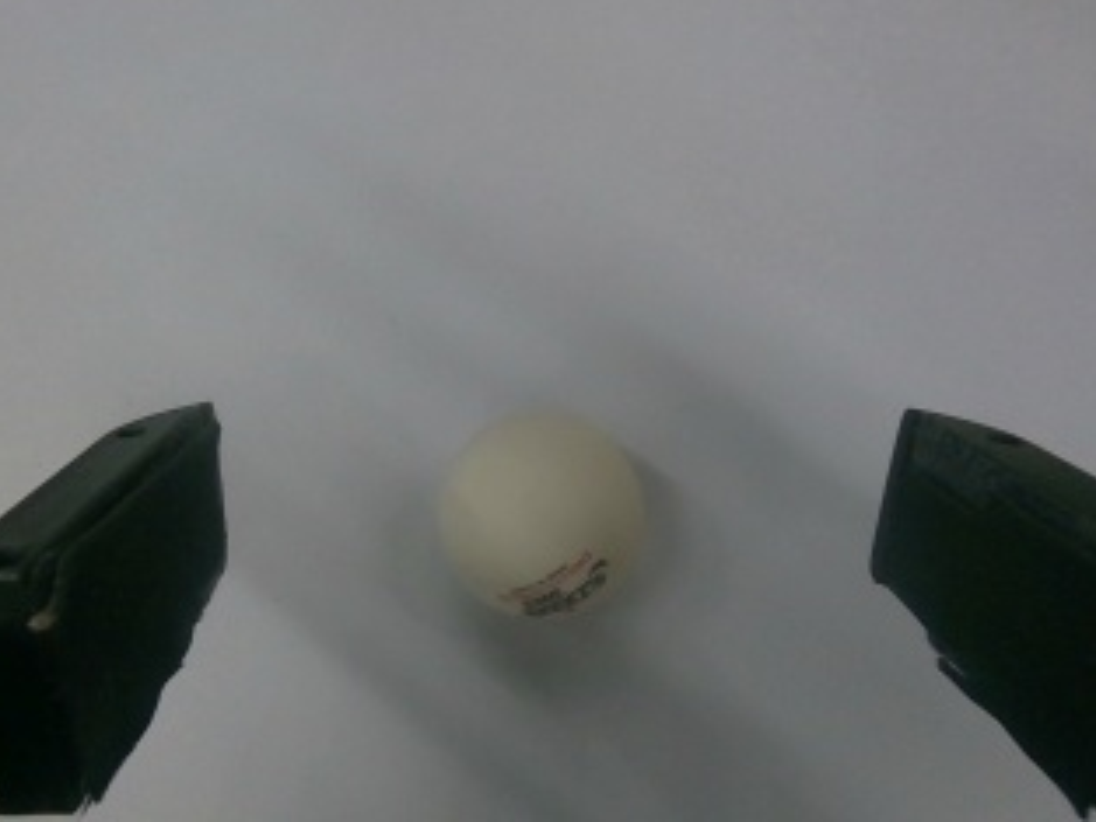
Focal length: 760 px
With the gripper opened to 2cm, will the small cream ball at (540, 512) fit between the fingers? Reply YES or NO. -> NO
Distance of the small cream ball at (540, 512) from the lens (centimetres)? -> 13.4cm
